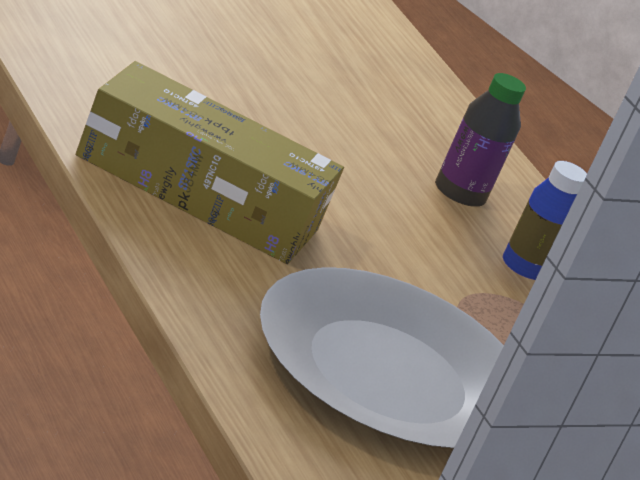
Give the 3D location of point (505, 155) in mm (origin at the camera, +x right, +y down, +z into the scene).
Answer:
(162, -74, 1948)

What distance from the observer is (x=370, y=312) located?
1739mm

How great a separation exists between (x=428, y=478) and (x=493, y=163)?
43.2 centimetres

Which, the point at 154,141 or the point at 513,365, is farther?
the point at 154,141

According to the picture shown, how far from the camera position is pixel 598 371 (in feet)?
4.22

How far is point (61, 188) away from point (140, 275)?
0.449ft

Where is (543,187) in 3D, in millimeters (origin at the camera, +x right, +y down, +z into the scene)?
(187, -44, 1867)

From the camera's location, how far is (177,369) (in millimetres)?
1606

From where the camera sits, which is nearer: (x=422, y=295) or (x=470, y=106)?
(x=422, y=295)

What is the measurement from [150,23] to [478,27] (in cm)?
273.6

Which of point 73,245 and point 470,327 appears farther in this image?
point 73,245

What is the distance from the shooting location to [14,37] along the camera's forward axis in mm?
1928

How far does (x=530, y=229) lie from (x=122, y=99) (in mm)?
365

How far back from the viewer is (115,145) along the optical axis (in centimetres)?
177.9

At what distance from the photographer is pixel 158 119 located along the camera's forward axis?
1.76 metres

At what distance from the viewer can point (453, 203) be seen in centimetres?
195.8

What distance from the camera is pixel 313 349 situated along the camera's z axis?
5.484 ft
